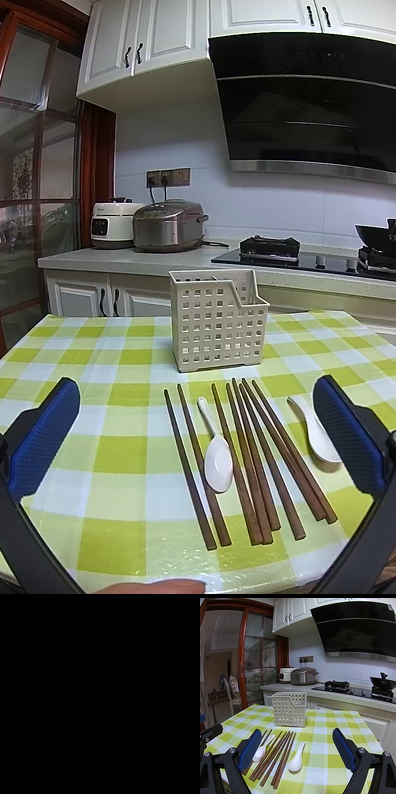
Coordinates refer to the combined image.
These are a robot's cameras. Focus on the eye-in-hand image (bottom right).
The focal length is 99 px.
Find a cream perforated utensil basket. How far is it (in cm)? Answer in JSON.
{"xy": [289, 713], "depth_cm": 43.4}
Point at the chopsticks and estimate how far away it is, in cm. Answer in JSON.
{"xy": [268, 751], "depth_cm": 29.8}
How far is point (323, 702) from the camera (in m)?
0.764
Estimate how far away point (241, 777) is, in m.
0.045
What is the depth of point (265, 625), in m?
1.209
